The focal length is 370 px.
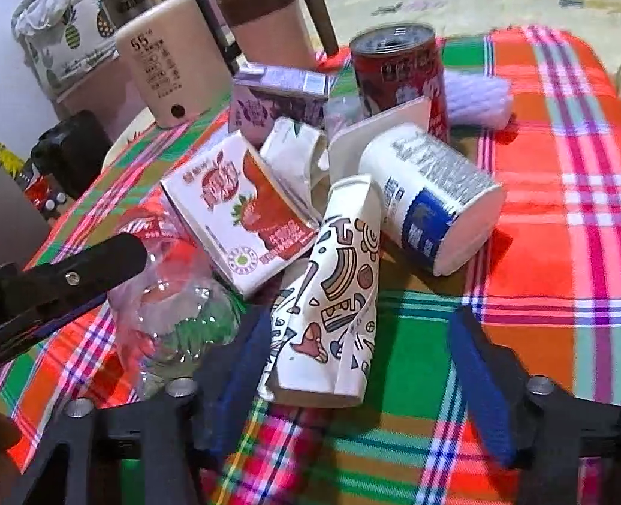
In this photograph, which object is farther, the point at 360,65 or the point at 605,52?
the point at 605,52

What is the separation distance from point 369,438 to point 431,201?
0.09 m

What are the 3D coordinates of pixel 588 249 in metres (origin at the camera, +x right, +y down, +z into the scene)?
(0.126, 0.001, 0.134)

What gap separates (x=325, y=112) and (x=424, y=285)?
140mm

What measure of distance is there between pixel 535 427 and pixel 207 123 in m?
0.42

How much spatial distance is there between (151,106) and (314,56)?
228 millimetres

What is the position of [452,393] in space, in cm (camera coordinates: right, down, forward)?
(5.2, 5.4, 12.5)

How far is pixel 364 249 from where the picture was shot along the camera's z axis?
12.7 cm

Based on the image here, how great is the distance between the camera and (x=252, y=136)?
27.2 cm

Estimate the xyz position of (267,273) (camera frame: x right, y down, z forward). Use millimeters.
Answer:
(-19, 9, 163)

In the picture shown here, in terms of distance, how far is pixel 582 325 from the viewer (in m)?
0.12

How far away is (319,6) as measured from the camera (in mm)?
307

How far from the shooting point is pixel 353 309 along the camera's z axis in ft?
0.41

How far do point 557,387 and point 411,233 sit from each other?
8.5 centimetres

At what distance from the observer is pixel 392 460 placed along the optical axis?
118 mm

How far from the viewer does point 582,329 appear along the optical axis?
116 millimetres

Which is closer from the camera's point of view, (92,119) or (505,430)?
(505,430)

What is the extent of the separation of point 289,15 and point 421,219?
0.31 metres

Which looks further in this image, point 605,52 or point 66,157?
point 66,157

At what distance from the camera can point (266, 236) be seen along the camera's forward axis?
173 millimetres

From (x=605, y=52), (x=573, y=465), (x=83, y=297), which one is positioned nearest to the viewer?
(x=573, y=465)

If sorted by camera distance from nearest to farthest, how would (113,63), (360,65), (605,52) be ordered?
(360,65) < (605,52) < (113,63)

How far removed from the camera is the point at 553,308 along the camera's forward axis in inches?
4.99
